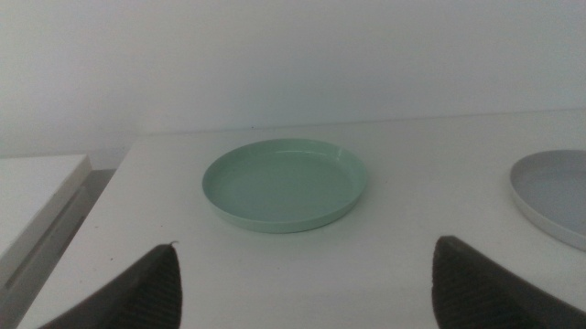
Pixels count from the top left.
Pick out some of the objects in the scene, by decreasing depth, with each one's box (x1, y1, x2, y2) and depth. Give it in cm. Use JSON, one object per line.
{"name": "green round tray", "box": [202, 139, 366, 233], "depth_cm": 48.0}
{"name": "gray round tray", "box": [510, 150, 586, 250], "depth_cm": 45.2}

